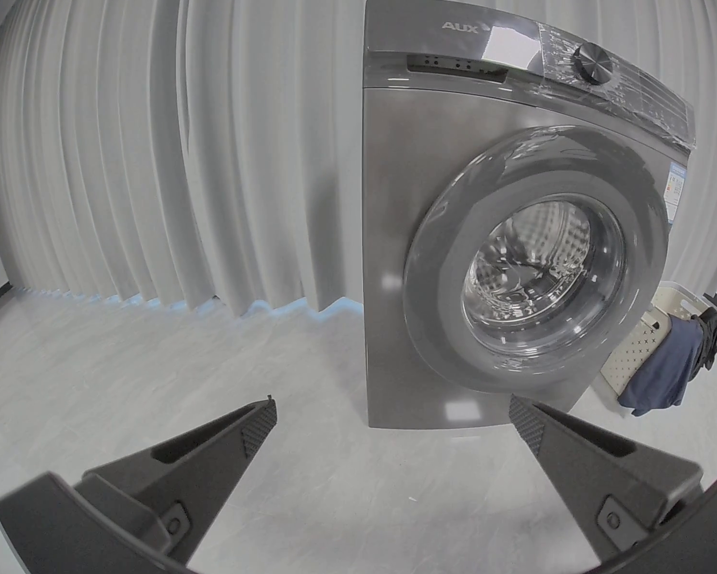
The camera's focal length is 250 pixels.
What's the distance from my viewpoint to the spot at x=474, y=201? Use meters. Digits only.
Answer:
0.273
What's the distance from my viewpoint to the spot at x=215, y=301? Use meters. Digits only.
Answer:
1.162
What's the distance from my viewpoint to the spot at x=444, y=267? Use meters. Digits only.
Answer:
0.324
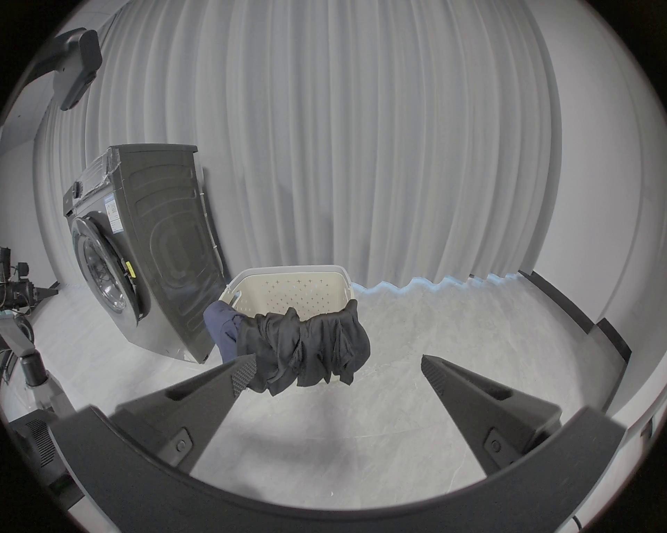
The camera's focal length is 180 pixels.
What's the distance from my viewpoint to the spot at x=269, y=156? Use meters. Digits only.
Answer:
0.768
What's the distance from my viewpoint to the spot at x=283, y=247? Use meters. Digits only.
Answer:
1.003
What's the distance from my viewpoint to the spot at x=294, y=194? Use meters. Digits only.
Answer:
0.776
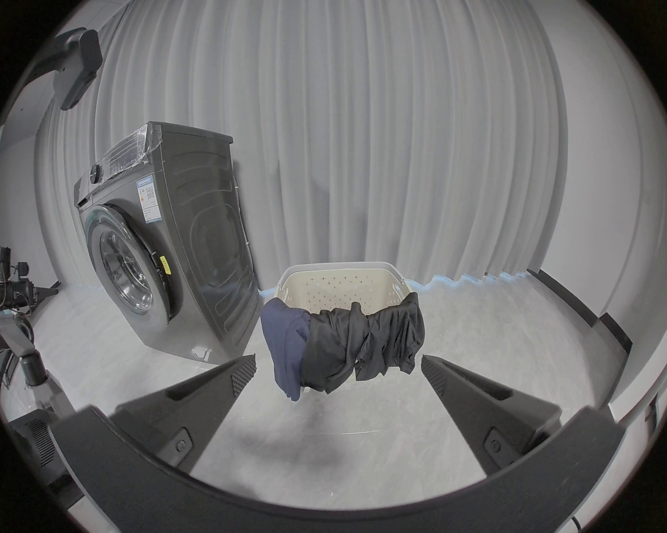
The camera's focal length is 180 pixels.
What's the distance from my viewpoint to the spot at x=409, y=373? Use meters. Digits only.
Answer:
0.432
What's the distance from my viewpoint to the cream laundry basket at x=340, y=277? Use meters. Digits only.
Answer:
0.659
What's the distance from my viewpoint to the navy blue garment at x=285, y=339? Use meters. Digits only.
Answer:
0.396
